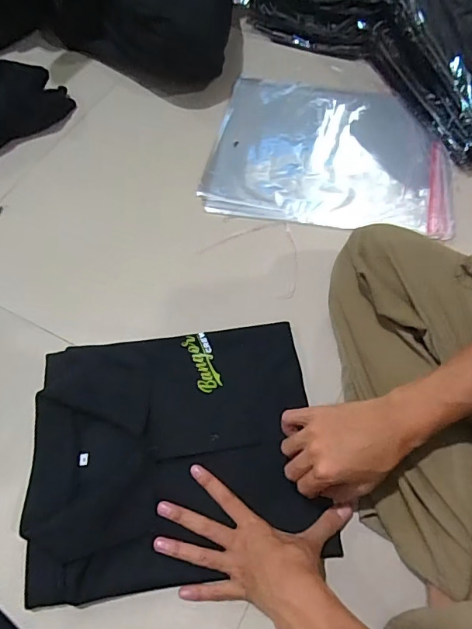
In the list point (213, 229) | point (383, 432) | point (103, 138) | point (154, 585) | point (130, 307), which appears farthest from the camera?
point (103, 138)

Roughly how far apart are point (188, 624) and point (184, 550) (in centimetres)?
7.1

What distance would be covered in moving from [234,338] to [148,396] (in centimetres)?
13.0

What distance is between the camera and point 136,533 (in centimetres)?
48.3

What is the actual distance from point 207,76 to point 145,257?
53.0 cm

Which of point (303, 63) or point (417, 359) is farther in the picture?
point (303, 63)

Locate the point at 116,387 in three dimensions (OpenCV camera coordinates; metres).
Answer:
(-0.144, 0.088, 0.550)

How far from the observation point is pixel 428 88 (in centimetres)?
74.2

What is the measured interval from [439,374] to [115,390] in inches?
14.09

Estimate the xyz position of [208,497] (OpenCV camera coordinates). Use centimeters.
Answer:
(-3.0, 19.8, 49.5)

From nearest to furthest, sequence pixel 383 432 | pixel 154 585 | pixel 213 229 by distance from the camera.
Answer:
1. pixel 383 432
2. pixel 154 585
3. pixel 213 229

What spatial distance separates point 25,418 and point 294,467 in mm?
332

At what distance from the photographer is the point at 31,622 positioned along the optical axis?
1.516 ft

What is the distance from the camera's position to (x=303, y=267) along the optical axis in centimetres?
65.2

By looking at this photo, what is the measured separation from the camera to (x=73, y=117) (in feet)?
2.67

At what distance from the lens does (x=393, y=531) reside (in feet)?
1.58

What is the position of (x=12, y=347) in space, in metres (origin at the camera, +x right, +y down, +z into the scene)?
(-0.305, 0.045, 0.620)

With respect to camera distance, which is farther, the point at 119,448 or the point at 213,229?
the point at 213,229

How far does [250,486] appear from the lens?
50.5 centimetres

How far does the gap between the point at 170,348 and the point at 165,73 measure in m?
0.68

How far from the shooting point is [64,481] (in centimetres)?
50.2

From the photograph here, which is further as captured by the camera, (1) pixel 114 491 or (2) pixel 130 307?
(2) pixel 130 307

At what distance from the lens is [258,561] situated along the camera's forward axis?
1.401 feet
